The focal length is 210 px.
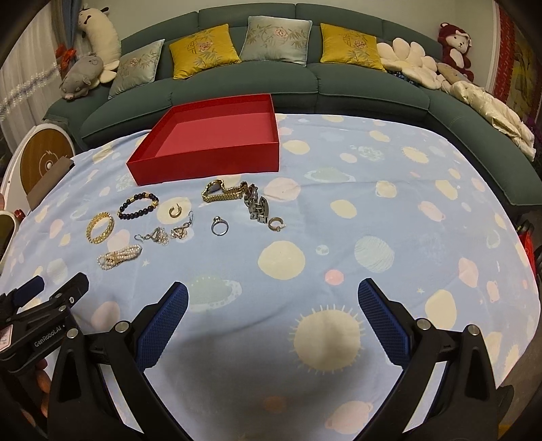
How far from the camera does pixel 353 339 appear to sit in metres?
0.154

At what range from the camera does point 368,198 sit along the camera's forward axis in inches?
10.27

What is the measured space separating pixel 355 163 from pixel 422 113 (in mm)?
1010

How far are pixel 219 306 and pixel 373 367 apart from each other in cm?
15.5

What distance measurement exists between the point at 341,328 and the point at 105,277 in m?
0.274

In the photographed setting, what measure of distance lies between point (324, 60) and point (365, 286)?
1.365m

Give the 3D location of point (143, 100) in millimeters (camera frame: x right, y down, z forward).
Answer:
(-658, -616, 797)

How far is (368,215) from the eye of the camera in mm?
243

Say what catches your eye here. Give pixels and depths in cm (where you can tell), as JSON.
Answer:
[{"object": "empty red box", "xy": [216, 135], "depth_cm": 38.1}, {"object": "pearl bracelet", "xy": [119, 256]}, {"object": "green sofa", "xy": [305, 81], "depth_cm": 80.1}, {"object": "silver ring", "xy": [220, 225]}, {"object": "small gold ring", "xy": [175, 210]}, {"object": "gold cuff", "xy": [100, 227], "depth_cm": 24.5}]

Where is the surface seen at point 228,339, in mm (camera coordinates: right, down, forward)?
(-38, 105, 159)

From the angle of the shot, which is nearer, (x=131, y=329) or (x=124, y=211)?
(x=131, y=329)

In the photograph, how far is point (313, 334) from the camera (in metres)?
0.160

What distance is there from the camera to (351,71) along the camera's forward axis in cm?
83.4

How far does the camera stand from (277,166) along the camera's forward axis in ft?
0.955

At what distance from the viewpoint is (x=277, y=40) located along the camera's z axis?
35.48 inches

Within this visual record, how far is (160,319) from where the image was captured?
0.248 feet

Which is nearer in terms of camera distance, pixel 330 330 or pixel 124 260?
pixel 330 330

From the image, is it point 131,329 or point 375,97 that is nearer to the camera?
point 131,329
